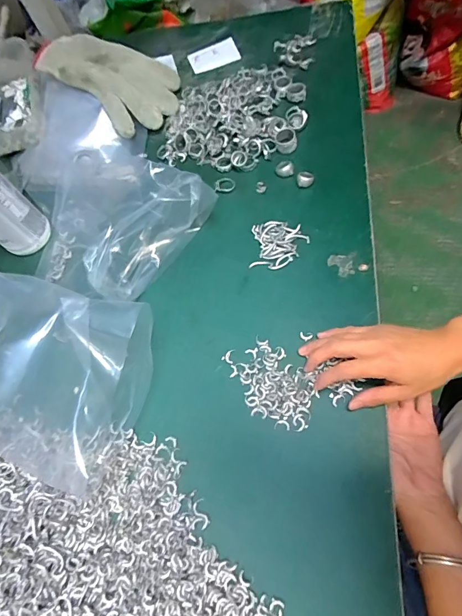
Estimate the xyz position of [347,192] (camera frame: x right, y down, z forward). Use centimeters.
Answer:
(14.9, -14.3, 49.3)

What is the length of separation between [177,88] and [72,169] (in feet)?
0.68

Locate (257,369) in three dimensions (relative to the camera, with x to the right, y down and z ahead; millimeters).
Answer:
(30, 69, 403)

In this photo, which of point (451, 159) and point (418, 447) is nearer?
point (418, 447)

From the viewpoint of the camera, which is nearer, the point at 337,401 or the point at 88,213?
the point at 337,401

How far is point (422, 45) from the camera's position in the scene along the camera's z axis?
1.43m

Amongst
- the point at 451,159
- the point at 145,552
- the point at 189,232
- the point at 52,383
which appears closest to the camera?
the point at 145,552

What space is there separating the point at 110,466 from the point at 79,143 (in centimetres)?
44.5

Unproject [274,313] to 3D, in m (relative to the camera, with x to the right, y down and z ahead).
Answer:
(0.051, 0.009, 0.431)

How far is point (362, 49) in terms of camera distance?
1.40 m

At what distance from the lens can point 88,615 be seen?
316 millimetres

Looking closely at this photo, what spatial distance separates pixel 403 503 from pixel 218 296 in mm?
294

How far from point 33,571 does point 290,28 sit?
777mm

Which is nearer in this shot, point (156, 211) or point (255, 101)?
point (156, 211)

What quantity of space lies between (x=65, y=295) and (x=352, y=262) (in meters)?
0.31

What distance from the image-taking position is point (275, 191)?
0.50 meters

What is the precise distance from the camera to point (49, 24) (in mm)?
610

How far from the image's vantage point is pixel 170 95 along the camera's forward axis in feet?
1.94

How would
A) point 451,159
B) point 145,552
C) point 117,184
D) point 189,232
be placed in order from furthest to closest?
point 451,159 > point 117,184 > point 189,232 > point 145,552

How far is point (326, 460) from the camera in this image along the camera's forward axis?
357 millimetres

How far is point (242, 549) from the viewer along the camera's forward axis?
0.34 m

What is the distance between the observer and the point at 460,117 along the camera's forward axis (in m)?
1.49

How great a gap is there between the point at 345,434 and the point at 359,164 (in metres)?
0.35
